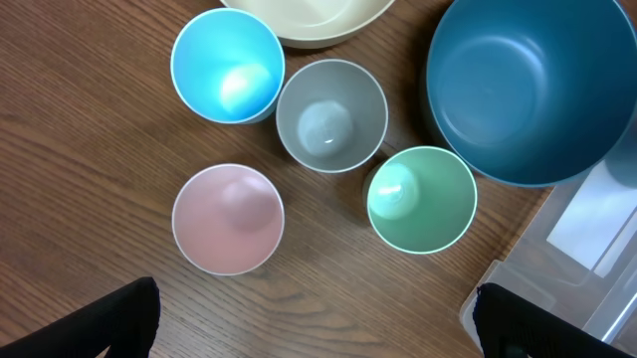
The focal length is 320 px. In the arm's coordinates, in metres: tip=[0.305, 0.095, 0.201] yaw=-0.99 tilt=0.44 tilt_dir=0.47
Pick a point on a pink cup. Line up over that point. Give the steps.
Pink cup: pixel (229, 217)
Spot straight below the gripper: (307, 210)
Gap right in the image: about -0.072 m
Gap up in the image: about -0.006 m
Image right, in the arm's axes = (cos(yaw), sin(yaw)) = (cos(-0.99), sin(-0.99)) = (0.549, -0.836)
Image up, in the arm's axes = (-sin(yaw), cos(yaw)) = (0.836, 0.549)
Move = gap right * image right + gap up * image up = -0.072 * (0.549, -0.836) + (-0.006) * (0.836, 0.549) = (-0.045, 0.057) m
Goal = tip + move = (0.305, 0.095) + (-0.045, 0.057) = (0.260, 0.152) m
Length of the move = sqrt((-0.045)^2 + 0.057^2) = 0.073 m
Lined up already (within 0.02 m)? 0.073 >= 0.02, so no
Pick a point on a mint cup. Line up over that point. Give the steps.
Mint cup: pixel (419, 190)
Spot straight below the gripper: (307, 210)
Gap right in the image: about 0.105 m
Gap up in the image: about 0.020 m
Image right, in the arm's axes = (cos(yaw), sin(yaw)) = (cos(-0.99), sin(-0.99)) = (0.549, -0.836)
Image up, in the arm's axes = (-sin(yaw), cos(yaw)) = (0.836, 0.549)
Move = gap right * image right + gap up * image up = 0.105 * (0.549, -0.836) + 0.020 * (0.836, 0.549) = (0.074, -0.077) m
Goal = tip + move = (0.305, 0.095) + (0.074, -0.077) = (0.379, 0.018) m
Length of the move = sqrt(0.074^2 + (-0.077)^2) = 0.107 m
Lined up already (within 0.02 m)? 0.107 >= 0.02, so no
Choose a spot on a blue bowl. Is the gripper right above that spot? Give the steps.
Blue bowl: pixel (531, 64)
Spot straight below the gripper: (307, 210)
Gap right in the image: about 0.213 m
Gap up in the image: about 0.142 m
Image right, in the arm's axes = (cos(yaw), sin(yaw)) = (cos(-0.99), sin(-0.99)) = (0.549, -0.836)
Image up, in the arm's axes = (-sin(yaw), cos(yaw)) = (0.836, 0.549)
Move = gap right * image right + gap up * image up = 0.213 * (0.549, -0.836) + 0.142 * (0.836, 0.549) = (0.236, -0.100) m
Goal = tip + move = (0.305, 0.095) + (0.236, -0.100) = (0.541, -0.005) m
Length of the move = sqrt(0.236^2 + (-0.100)^2) = 0.256 m
Lined up (within 0.02 m)? 0.256 >= 0.02, so no
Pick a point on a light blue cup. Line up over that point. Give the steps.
Light blue cup: pixel (226, 60)
Spot straight below the gripper: (307, 210)
Gap right in the image: about -0.072 m
Gap up in the image: about 0.132 m
Image right, in the arm's axes = (cos(yaw), sin(yaw)) = (cos(-0.99), sin(-0.99)) = (0.549, -0.836)
Image up, in the arm's axes = (-sin(yaw), cos(yaw)) = (0.836, 0.549)
Move = gap right * image right + gap up * image up = -0.072 * (0.549, -0.836) + 0.132 * (0.836, 0.549) = (0.071, 0.133) m
Goal = tip + move = (0.305, 0.095) + (0.071, 0.133) = (0.376, 0.228) m
Length of the move = sqrt(0.071^2 + 0.133^2) = 0.151 m
Lined up already (within 0.02 m)? 0.151 >= 0.02, so no
